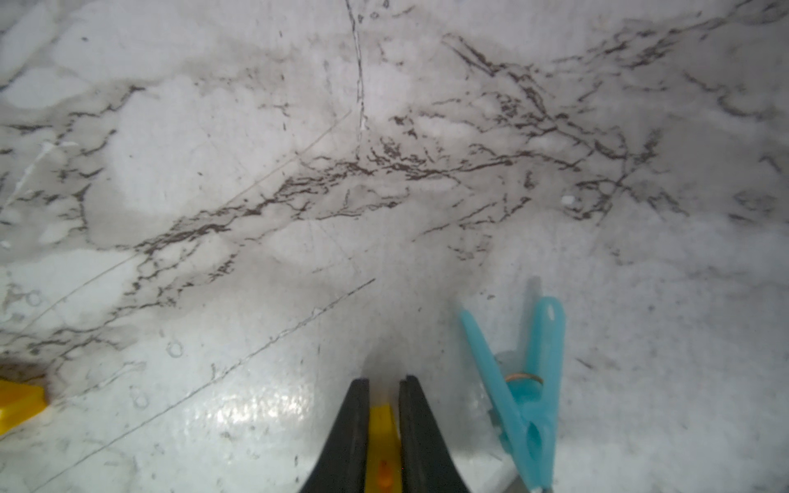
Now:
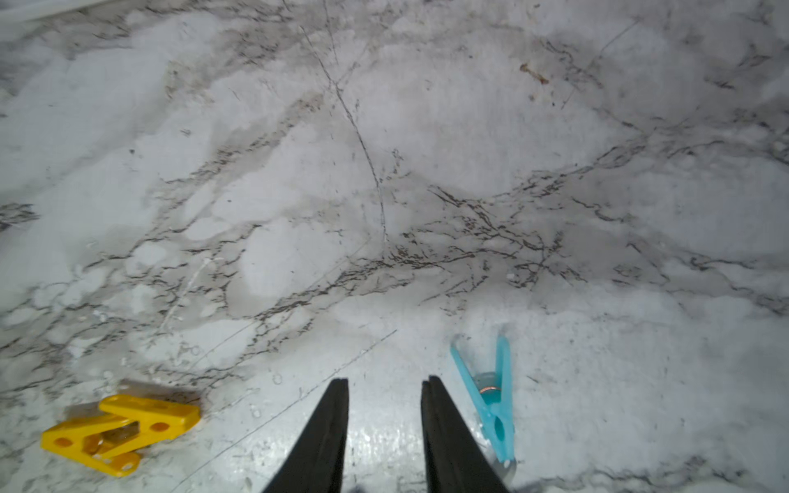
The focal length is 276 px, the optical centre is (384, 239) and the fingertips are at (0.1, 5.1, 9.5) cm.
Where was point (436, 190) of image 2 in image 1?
[456, 43]
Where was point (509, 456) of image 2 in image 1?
[543, 480]
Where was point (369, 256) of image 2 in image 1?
[333, 155]
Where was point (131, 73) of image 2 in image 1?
out of view
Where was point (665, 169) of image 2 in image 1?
out of view
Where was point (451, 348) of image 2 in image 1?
[461, 311]
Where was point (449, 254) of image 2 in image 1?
[470, 158]
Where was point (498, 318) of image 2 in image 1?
[540, 267]
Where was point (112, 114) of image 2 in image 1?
out of view
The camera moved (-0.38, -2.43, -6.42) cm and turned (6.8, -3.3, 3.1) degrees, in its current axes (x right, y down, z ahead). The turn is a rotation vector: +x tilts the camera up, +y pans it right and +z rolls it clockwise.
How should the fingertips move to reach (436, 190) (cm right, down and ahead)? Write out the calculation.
Match in image 1: (456, 43)
Lens distortion: small
Corrected for the turn = (456, 43) rotated by (-6.8, 3.3, -3.1) degrees = (458, 82)
Parallax in y = 82 - 190 = -108 px
Pixels from centre = 82 - 239 = -157 px
Depth = (focal length × move down - pixels from centre × move ahead) / parallax = (276 × (-2.43) - (-157) × (-6.42)) / (-108) = (-670.68 - 1007.94) / (-108) = -1678.62 / (-108) = 15.5 cm
Right of the camera ≈ 2.9 cm
Down from the camera ≈ -2.6 cm
Offset = (right, down, depth) - fingertips = (2.9, -2.6, 15.5) - (0.1, 5.1, 9.5) = (2.8, -7.7, 6.0) cm
Would closing now pinch that exact spot? no
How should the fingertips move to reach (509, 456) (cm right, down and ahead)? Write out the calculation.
Match in image 1: (543, 480)
Lens distortion: small
Corrected for the turn = (543, 480) rotated by (-6.8, 3.3, -3.1) degrees = (603, 545)
Parallax in x = 603 - 509 = 94 px
Pixels from centre = 603 - 384 = 219 px
Depth = (focal length × move right - pixels from centre × move ahead) / parallax = (276 × (-0.38) - 219 × (-6.42)) / 94 = (-104.88 - (-1405.98)) / 94 = 1301.1 / 94 = 13.8 cm
Right of the camera ≈ 6.3 cm
Down from the camera ≈ 10.1 cm
Offset = (right, down, depth) - fingertips = (6.3, 10.1, 13.8) - (0.1, 5.1, 9.5) = (6.2, 5.0, 4.3) cm
Would closing now pinch that exact spot? no
